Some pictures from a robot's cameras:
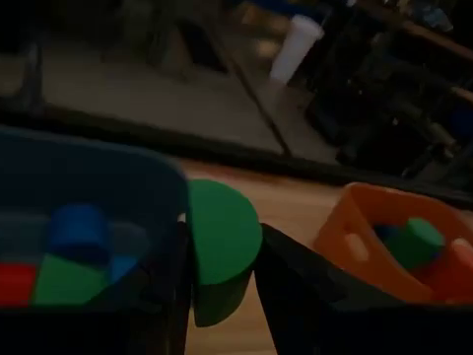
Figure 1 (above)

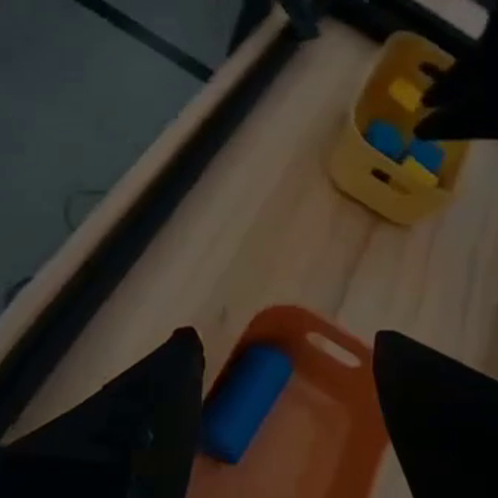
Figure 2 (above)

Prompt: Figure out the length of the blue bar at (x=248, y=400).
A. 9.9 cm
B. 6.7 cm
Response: B.

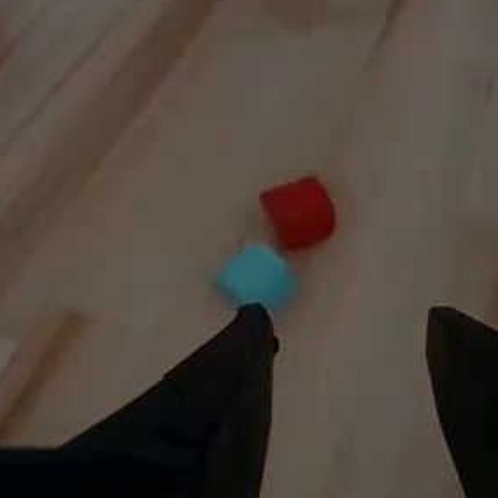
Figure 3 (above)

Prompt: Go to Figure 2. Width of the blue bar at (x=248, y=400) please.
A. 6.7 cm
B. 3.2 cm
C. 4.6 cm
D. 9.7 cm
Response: B.

